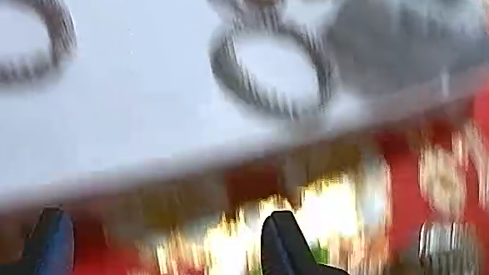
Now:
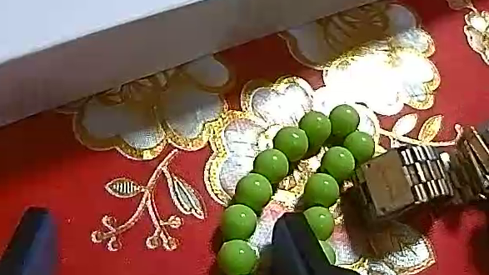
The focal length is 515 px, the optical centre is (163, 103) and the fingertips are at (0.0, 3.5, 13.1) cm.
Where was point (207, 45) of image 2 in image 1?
[213, 173]
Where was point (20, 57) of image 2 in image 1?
[62, 179]
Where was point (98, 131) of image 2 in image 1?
[123, 236]
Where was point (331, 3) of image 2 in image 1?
[316, 144]
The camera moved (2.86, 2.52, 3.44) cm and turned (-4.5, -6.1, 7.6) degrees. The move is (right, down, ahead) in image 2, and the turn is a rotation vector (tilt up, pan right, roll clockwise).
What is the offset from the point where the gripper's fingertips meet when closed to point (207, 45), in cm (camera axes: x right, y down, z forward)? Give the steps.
Match in image 1: (213, 173)
Lens distortion: small
Corrected for the turn = (213, 173) rotated by (4.5, 6.1, -7.6) degrees = (275, 122)
Disparity in y = 122 − 45 = 77 px
Pixels from centre = 122 − 103 = 19 px
Depth = (focal length × move down − pixels from centre × move ahead) / disparity = (515 × 2.52 − 19 × 3.44) / 77 = (1297.8 − 65.36) / 77 = 1232.44 / 77 = 16.0 cm
Right of the camera = (x − centre x) × depth / focal length = (207 − 163) × 16.0 / 515 = 1.4 cm
Down from the camera = (y − centre y) × depth / focal length = (45 − 103) × 16.0 / 515 = -1.8 cm
From the fingertips = (right, down, depth) − fingertips = (1.4, -1.8, 16.0) − (0.0, 3.5, 13.1) = (1.4, -5.3, 2.9) cm
Between the fingers? no
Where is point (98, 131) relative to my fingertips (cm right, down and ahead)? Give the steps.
Match in image 1: (123, 236)
Lens distortion: small
Corrected for the turn = (123, 236) rotated by (4.5, 6.1, -7.6) degrees = (193, 194)
Disparity in x = 193 − 98 = 95 px
Pixels from centre = 193 − 163 = 30 px
Depth = (focal length × move right − pixels from centre × move ahead) / disparity = (515 × 2.86 − 30 × 3.44) / 95 = (1472.9 − 103.2) / 95 = 1369.7 / 95 = 14.4 cm
Right of the camera = (x − centre x) × depth / focal length = (98 − 163) × 14.4 / 515 = -1.8 cm
Down from the camera = (y − centre y) × depth / focal length = (131 − 103) × 14.4 / 515 = 0.8 cm
From the fingertips = (right, down, depth) − fingertips = (-1.8, 0.8, 14.4) − (0.0, 3.5, 13.1) = (-1.8, -2.7, 1.3) cm
Between the fingers? no
